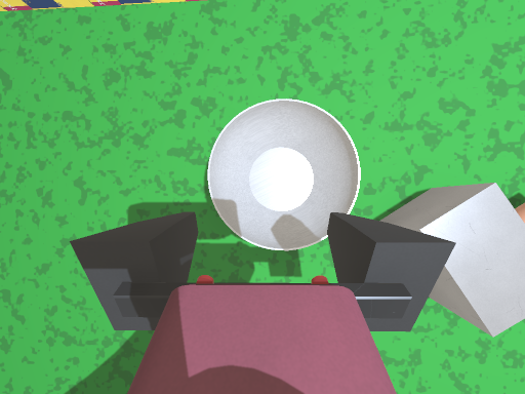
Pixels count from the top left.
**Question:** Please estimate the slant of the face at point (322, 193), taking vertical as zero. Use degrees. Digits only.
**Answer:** 43

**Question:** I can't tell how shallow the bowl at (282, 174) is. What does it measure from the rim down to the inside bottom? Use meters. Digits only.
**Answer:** 0.033

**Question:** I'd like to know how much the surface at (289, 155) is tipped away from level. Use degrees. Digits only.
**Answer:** 0

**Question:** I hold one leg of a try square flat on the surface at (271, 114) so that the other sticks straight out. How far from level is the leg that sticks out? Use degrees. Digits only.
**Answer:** 30

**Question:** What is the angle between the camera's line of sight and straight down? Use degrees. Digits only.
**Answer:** 3

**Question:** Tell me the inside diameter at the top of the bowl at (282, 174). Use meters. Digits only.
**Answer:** 0.097

